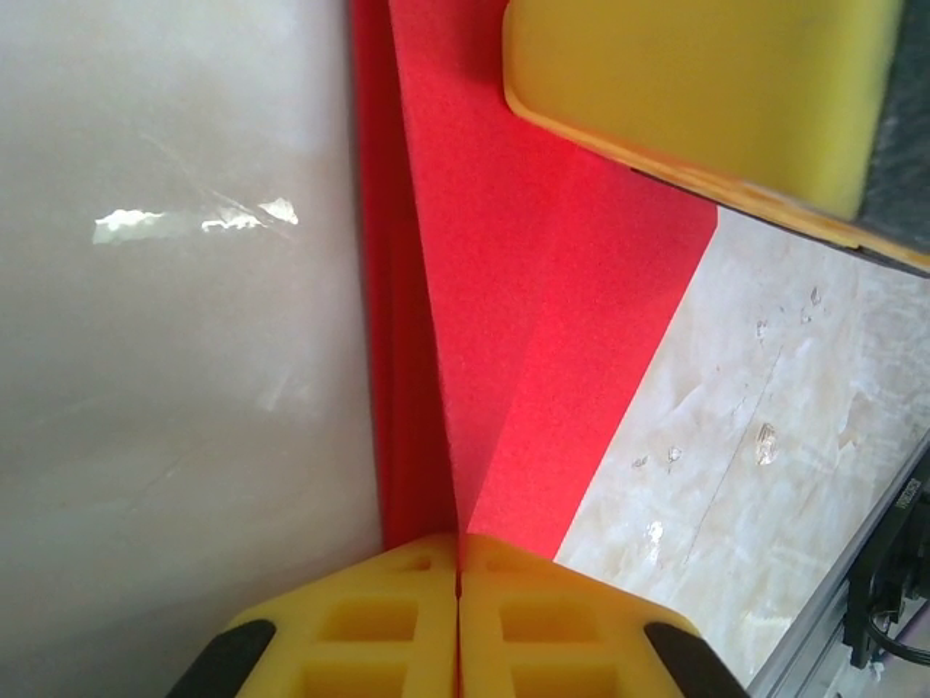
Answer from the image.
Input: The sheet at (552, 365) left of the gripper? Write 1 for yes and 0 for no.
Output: 0
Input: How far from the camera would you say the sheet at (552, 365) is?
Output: ~10.5 centimetres
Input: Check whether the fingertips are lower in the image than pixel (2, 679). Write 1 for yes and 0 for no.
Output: 0
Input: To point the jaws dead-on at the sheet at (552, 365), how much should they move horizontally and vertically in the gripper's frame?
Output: 1.7 centimetres to the right, then 2.4 centimetres up
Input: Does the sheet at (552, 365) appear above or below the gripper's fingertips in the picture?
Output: above
